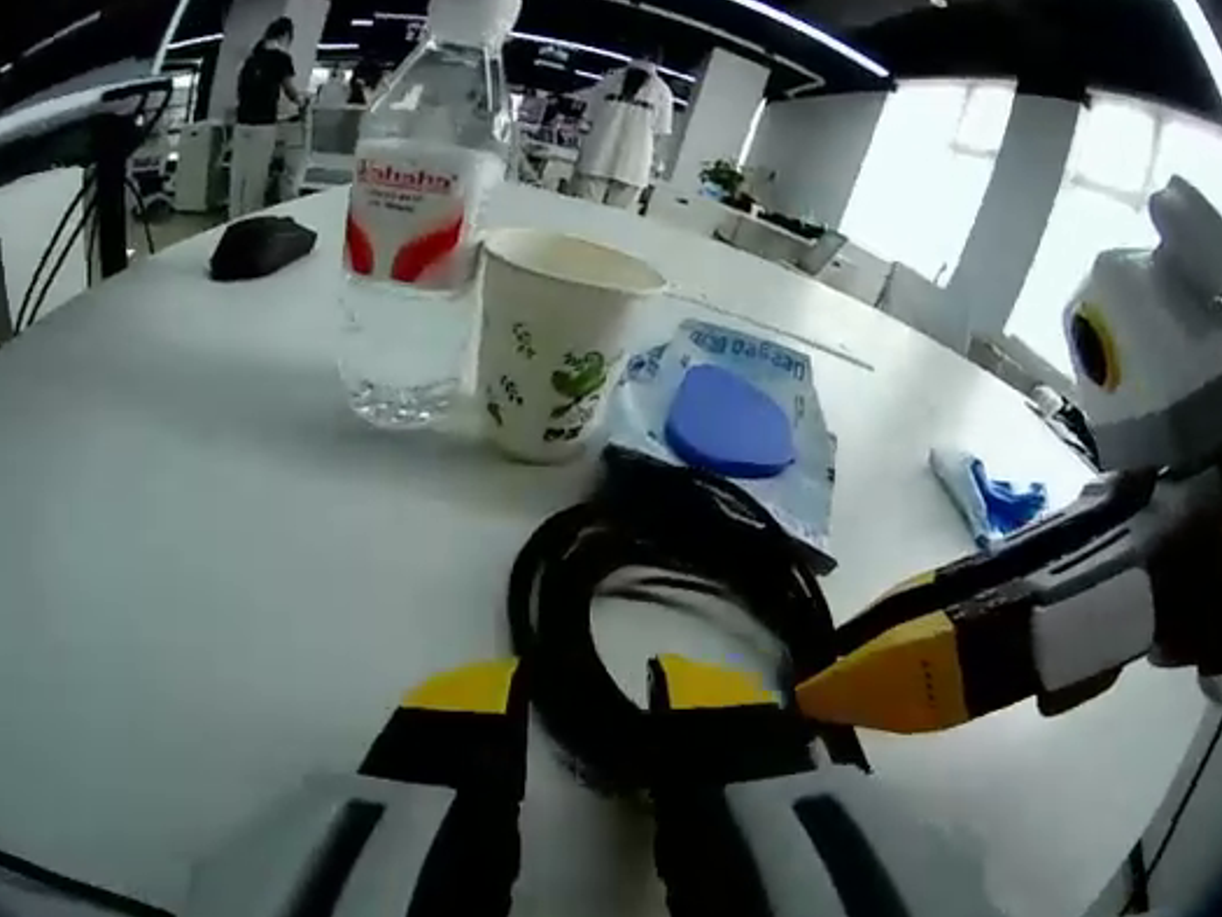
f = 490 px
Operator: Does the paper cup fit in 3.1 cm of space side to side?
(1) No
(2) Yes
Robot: (1) No
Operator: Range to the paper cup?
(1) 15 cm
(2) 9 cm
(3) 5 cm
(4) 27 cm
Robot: (1) 15 cm
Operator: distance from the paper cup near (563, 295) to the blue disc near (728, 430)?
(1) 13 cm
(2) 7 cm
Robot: (1) 13 cm
